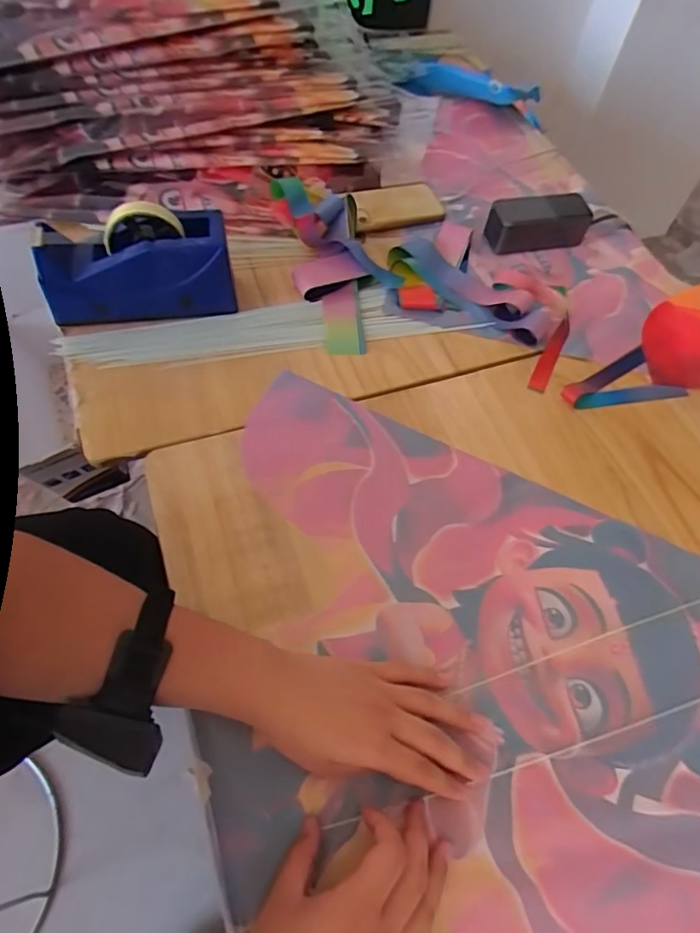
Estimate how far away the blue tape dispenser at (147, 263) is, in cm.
63.1
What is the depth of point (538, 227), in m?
0.75
